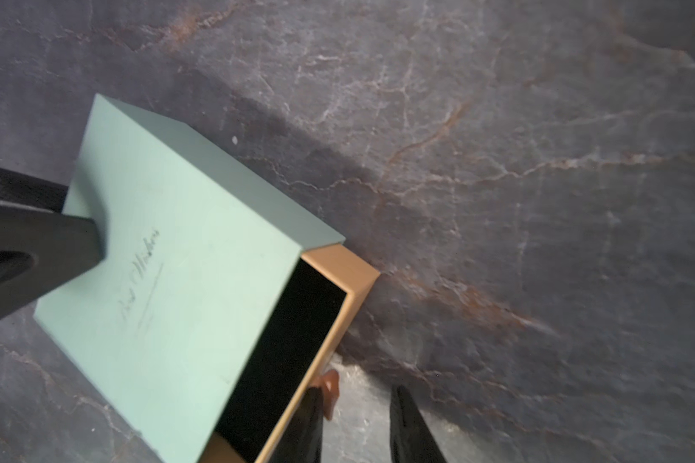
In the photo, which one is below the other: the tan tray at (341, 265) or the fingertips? the fingertips
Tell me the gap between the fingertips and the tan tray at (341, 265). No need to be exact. 4cm
